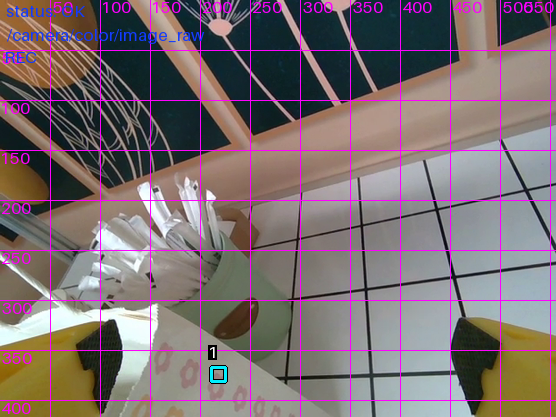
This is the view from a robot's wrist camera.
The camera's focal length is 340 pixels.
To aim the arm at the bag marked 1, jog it 4 cm to the left and 10 cm down.
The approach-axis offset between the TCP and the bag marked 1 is 7 cm.
